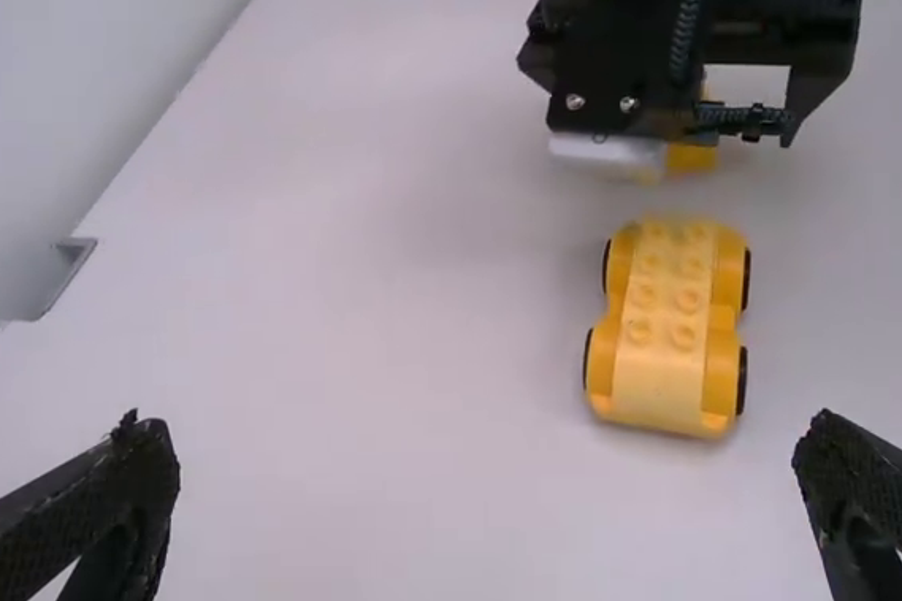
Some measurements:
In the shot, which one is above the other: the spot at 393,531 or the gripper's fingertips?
the gripper's fingertips
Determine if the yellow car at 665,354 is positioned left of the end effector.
no
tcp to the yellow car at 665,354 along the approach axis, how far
112 millimeters
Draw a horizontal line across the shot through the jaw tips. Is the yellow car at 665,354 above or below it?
above
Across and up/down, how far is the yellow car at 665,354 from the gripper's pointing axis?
right: 70 millimeters, down: 67 millimeters
